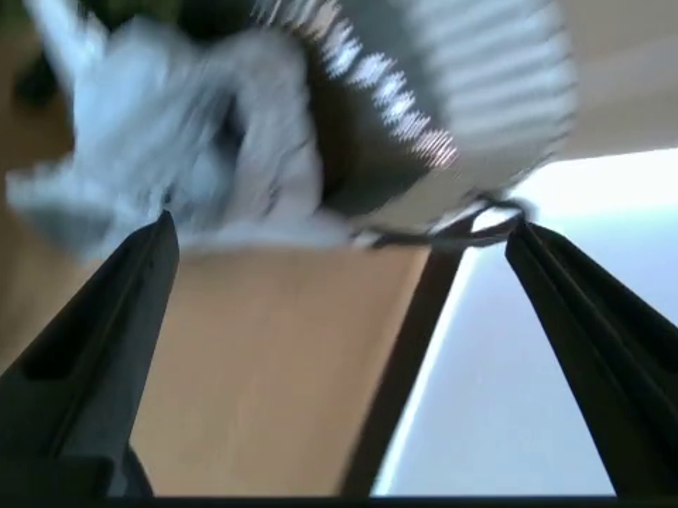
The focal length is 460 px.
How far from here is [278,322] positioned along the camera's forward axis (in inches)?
31.97

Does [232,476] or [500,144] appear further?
[232,476]

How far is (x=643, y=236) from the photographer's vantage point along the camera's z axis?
2.558 feet

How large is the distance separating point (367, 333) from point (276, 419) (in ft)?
0.82

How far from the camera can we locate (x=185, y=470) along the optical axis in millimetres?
725

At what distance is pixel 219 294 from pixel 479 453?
1.681 feet

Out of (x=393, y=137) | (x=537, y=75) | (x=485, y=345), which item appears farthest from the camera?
(x=485, y=345)

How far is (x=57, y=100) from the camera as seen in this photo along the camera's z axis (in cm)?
60.6

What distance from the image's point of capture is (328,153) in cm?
75.9

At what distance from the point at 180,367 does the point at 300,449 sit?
0.949 feet

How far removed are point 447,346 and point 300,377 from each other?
0.986 ft

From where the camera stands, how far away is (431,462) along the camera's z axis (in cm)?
83.0

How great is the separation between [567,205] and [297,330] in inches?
22.42

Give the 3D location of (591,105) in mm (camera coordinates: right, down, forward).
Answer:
(427, -253, 799)

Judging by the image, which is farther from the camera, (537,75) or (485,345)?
(485,345)

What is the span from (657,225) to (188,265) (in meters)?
0.76

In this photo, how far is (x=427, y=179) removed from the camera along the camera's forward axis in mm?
603

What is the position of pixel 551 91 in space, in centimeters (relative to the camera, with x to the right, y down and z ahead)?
(25.2, -19.4, 55.7)

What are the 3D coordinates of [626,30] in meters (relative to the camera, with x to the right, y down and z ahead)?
(0.394, -0.308, 0.648)

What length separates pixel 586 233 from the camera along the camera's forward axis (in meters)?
0.85

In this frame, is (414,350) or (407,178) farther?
(414,350)

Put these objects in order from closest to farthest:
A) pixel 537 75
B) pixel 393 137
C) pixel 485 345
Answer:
pixel 537 75, pixel 393 137, pixel 485 345

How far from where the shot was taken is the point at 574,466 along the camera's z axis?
27.09 inches
